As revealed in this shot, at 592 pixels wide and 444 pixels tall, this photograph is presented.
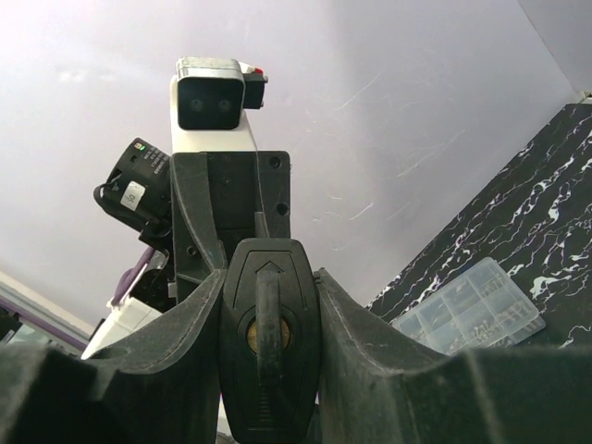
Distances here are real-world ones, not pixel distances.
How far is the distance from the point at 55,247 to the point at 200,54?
443 millimetres

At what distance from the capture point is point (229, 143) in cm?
26.6

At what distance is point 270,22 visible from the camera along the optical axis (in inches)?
27.03

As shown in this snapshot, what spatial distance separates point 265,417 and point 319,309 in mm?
32

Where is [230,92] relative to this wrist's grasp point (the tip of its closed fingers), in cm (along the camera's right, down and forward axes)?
(-2.6, -10.1, 10.4)

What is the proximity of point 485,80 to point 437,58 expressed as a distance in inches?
4.50

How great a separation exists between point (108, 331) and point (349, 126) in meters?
0.554

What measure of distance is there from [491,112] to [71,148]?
2.631 feet

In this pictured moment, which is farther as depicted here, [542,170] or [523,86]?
[523,86]

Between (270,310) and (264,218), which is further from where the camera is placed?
(264,218)

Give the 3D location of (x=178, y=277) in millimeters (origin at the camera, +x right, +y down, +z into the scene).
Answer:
(-74, 35, 248)

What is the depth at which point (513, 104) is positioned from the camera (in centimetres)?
82.7

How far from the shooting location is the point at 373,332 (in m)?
0.088

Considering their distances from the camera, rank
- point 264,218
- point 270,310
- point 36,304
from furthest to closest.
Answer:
point 36,304 > point 264,218 > point 270,310

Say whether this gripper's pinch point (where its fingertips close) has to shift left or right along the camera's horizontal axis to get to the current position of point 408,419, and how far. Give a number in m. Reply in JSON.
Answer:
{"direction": "right", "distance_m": 0.030}

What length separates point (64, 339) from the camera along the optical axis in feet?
2.411

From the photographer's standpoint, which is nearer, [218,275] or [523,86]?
[218,275]

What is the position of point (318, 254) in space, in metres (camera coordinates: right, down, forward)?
(0.046, 0.069, 0.849)

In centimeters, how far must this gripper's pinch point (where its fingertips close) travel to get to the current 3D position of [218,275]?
1.7

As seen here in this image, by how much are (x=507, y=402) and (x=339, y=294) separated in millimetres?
83

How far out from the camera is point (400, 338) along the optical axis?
0.085 metres

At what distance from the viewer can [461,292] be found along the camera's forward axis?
2.150 ft

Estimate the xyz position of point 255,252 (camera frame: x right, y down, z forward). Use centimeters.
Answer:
(-1.2, 0.9, 11.9)

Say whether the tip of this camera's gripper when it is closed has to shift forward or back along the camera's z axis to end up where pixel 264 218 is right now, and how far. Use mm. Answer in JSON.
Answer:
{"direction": "forward", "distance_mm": 90}

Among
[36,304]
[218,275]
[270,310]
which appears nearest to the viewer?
[270,310]

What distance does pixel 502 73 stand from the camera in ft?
2.636

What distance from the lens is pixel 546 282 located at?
0.603 metres
